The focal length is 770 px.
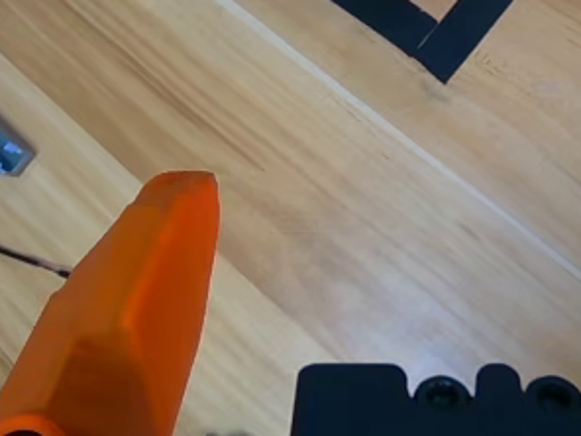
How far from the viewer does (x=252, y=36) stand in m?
0.355

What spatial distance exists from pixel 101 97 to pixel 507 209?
0.652 ft

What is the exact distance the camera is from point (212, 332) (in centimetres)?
34.8

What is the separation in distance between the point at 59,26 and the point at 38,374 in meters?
0.323

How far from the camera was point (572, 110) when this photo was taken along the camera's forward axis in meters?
0.302

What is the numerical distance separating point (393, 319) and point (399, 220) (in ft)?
0.133

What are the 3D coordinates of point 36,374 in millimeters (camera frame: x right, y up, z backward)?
(-30, -19, -100)

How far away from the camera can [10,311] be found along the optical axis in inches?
15.09

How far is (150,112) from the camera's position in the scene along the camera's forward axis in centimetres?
36.9

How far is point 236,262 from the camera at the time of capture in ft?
1.139

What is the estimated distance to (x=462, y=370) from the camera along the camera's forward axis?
0.309m

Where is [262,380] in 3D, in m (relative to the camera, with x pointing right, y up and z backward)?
(-0.011, -0.068, -0.338)

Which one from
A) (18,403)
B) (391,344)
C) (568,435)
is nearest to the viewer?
(568,435)

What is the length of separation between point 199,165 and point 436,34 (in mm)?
122

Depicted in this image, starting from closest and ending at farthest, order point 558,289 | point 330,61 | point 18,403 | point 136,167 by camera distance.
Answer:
point 18,403
point 558,289
point 330,61
point 136,167

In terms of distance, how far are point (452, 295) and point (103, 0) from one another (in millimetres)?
221

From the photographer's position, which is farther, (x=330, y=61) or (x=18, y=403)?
(x=330, y=61)

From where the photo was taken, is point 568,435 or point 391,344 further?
point 391,344

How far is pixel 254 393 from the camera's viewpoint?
339 millimetres

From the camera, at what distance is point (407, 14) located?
0.331 meters

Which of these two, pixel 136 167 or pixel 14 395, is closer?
pixel 14 395

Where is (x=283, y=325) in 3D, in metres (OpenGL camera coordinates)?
(-0.002, -0.045, -0.337)
